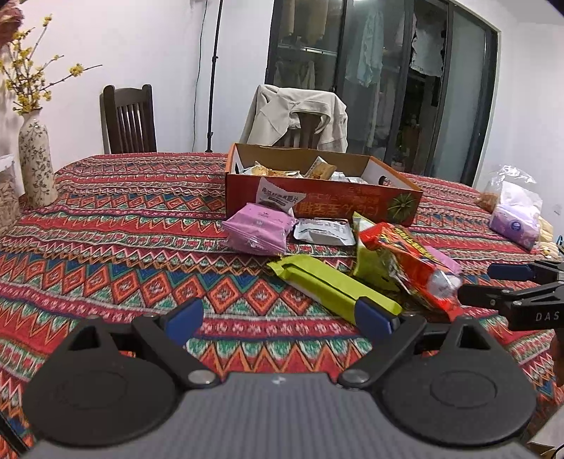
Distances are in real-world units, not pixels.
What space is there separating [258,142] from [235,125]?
2.132ft

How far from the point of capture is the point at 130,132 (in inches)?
34.85

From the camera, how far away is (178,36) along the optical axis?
3.739ft

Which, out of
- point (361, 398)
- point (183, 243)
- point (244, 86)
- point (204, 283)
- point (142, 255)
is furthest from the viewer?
point (244, 86)

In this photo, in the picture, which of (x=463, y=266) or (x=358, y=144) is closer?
(x=463, y=266)

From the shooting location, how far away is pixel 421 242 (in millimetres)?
391

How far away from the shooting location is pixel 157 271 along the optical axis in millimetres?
264

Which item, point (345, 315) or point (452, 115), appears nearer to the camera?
point (345, 315)

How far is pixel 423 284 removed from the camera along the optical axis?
9.32 inches

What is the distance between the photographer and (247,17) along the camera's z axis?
140.5 cm

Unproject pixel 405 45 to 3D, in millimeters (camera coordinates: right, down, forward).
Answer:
(1089, -1647, 1638)

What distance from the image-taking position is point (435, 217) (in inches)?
19.37

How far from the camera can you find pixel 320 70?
2015mm

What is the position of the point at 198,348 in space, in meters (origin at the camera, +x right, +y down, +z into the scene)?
(-0.066, 0.091, 0.193)

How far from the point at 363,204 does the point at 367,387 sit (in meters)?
0.371

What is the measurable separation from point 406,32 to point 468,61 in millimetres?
775

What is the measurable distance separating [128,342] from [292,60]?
8.135ft

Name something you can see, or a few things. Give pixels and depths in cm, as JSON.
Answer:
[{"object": "patterned worktop", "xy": [106, 254], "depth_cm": 27.2}]
